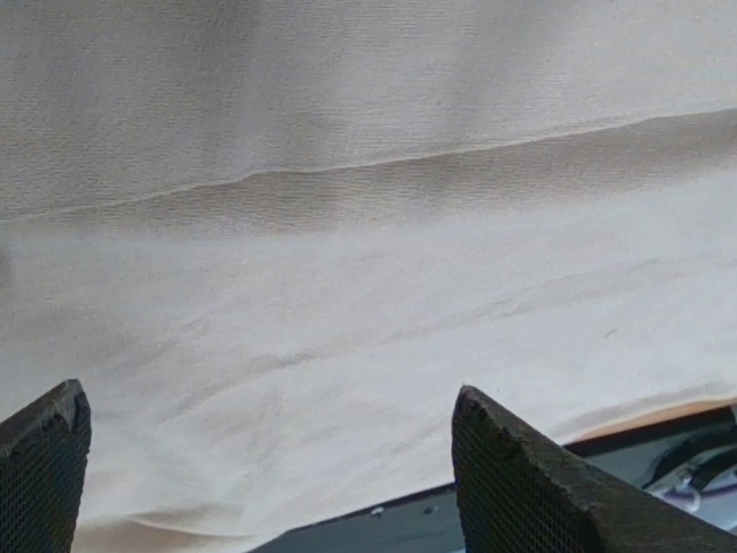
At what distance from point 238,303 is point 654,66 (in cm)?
10.0

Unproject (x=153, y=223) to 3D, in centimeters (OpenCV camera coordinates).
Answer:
(-4.1, -1.0, 15.8)

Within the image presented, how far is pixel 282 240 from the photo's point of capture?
0.178 meters

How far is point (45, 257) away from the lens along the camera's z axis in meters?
0.154

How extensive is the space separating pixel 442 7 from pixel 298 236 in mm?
59

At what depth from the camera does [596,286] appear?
0.855 ft

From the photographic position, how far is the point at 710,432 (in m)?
0.504

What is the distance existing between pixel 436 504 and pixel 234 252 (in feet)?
0.934

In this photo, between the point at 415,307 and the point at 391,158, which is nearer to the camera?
the point at 391,158

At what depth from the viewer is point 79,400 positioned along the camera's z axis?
13.5 centimetres

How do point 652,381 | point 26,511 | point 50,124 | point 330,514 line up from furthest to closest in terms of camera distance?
1. point 652,381
2. point 330,514
3. point 50,124
4. point 26,511

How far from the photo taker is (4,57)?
113 mm

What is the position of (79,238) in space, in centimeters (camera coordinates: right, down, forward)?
(-5.4, -0.7, 15.3)

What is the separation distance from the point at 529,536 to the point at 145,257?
0.313 ft

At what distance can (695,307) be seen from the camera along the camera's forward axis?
1.008 feet

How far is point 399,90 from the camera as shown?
0.152 meters

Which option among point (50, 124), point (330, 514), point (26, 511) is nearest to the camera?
point (26, 511)

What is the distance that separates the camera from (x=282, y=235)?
0.578 ft

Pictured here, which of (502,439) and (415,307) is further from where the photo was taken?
(415,307)

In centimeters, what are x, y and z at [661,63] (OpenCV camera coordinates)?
(5.7, -4.2, 17.5)

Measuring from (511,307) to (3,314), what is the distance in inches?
5.64

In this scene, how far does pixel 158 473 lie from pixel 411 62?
0.163 m
